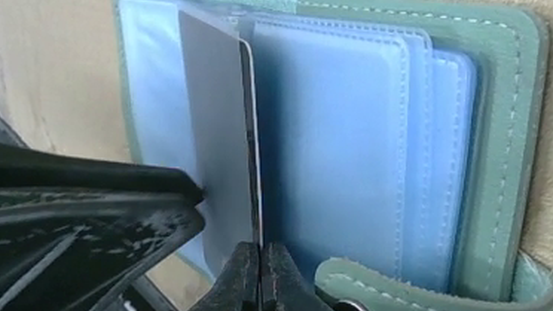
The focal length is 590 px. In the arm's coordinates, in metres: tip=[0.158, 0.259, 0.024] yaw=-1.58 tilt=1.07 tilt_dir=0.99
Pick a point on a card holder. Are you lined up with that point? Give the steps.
Card holder: at (439, 267)
Where the gripper would land, going straight down: (308, 239)
Gap right in the picture ≈ 0.049 m
Gap up in the picture ≈ 0.016 m (measured parallel to the ground, though from here the point appears below the landing spot)
Picture right, in the arm's axes = (cos(yaw), sin(yaw)) = (cos(-1.58), sin(-1.58)) = (-0.009, -1.000)
Picture up, in the arm's axes = (-sin(yaw), cos(yaw)) = (1.000, -0.009)
Move = gap right × picture right + gap up × picture up = 0.049 × (-0.009, -1.000) + 0.016 × (1.000, -0.009) = (0.016, -0.049) m
Goal = tip + move = (0.158, 0.259) + (0.016, -0.049) = (0.174, 0.210) m
Length of the move = √(0.016² + (-0.049)²) = 0.052 m
Lined up (within 0.02 m)? 0.052 ≥ 0.02, so no
